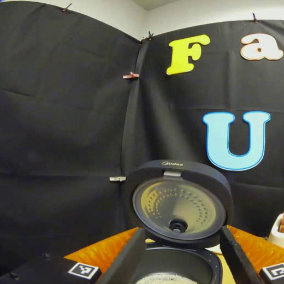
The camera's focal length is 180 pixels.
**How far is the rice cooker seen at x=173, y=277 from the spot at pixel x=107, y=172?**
~30.5 in

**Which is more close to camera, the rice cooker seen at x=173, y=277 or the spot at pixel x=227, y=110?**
the rice cooker seen at x=173, y=277

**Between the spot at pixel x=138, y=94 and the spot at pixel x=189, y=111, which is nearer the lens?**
the spot at pixel x=189, y=111

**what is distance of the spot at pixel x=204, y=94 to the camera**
~33.4 in

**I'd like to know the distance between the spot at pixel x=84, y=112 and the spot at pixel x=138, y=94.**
~15.7 in

